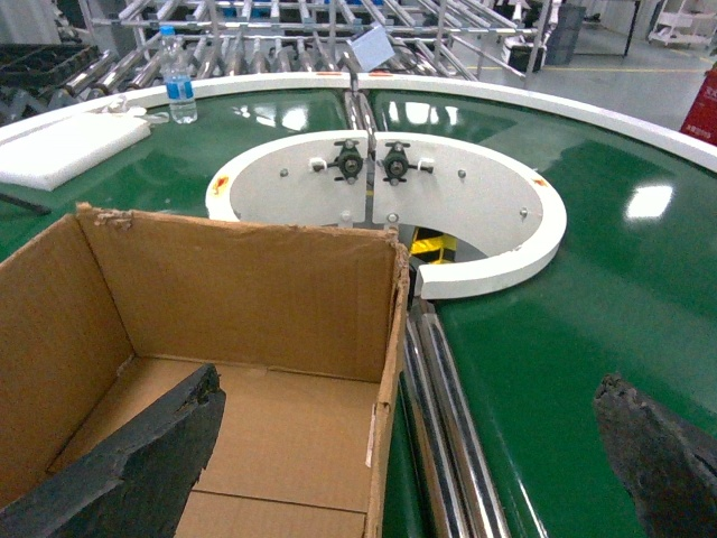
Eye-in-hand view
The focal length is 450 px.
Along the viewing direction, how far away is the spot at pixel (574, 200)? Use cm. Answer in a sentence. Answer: From the lens, the spot at pixel (574, 200) is about 90.3cm away.
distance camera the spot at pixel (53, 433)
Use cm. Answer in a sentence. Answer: The spot at pixel (53, 433) appears at a camera distance of 41.2cm.
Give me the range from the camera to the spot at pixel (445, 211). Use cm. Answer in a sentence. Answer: Along the camera's viewing axis, the spot at pixel (445, 211) is 108.6cm out.
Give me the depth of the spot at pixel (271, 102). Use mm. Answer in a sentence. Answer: The spot at pixel (271, 102) has a depth from the camera of 1309mm.
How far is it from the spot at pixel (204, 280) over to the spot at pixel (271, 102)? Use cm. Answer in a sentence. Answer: The direct distance between the spot at pixel (204, 280) and the spot at pixel (271, 102) works out to 101.5cm.
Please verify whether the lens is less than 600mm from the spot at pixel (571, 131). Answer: no
